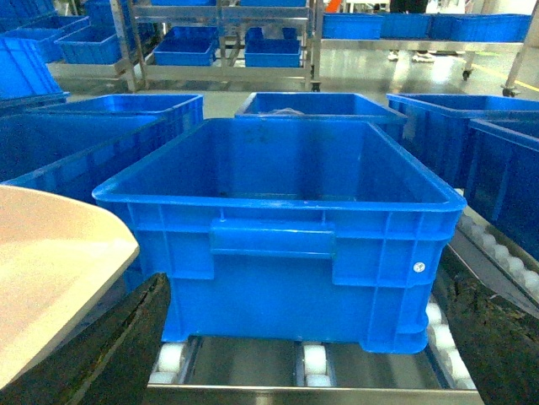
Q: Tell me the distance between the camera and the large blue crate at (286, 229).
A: about 26.9 cm
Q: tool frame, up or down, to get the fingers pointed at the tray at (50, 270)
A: down
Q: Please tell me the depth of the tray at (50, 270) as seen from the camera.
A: about 25.6 cm
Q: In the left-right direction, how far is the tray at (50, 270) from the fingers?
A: 18.3 cm left
